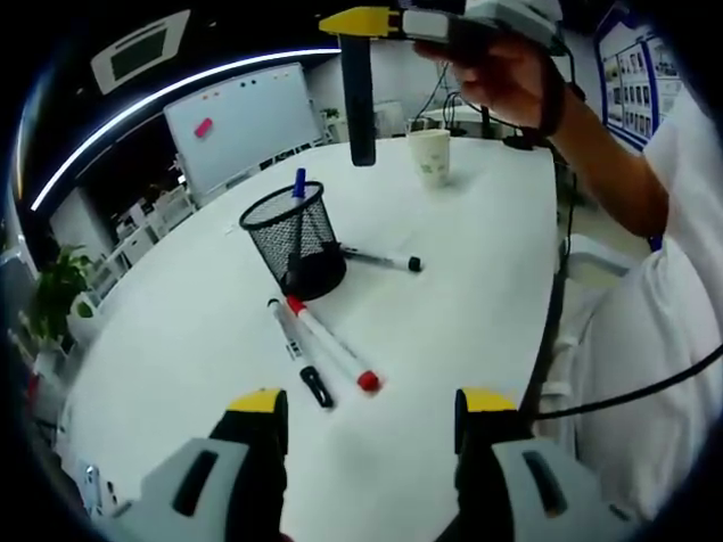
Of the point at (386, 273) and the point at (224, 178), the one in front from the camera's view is the point at (386, 273).
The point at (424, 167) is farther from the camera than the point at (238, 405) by 28.6 cm.
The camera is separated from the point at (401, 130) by 403.4 cm.
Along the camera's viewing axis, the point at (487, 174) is 39.5 cm out.
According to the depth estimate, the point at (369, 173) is 53.6 cm from the camera.
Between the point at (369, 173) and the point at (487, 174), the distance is 27.0 cm.
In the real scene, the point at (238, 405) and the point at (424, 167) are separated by 39.9 cm, point to point.
